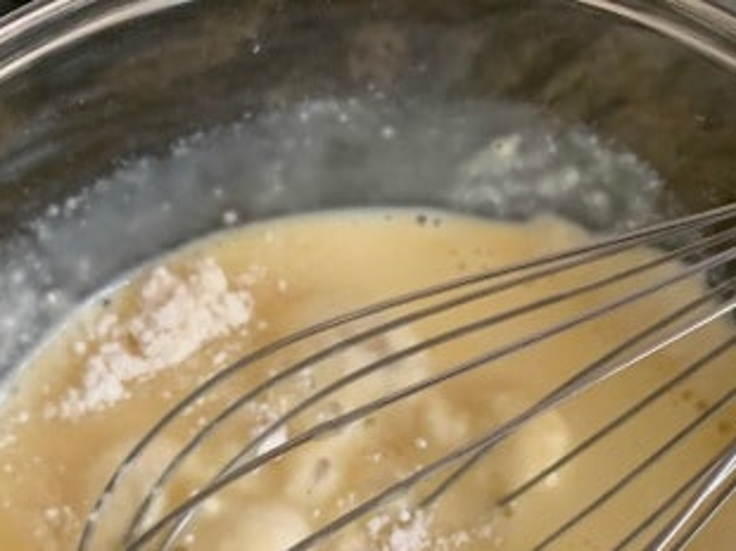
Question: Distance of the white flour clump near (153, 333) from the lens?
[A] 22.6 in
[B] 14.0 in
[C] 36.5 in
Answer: [B]

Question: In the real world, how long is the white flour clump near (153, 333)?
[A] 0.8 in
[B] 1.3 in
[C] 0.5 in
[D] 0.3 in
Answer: [B]

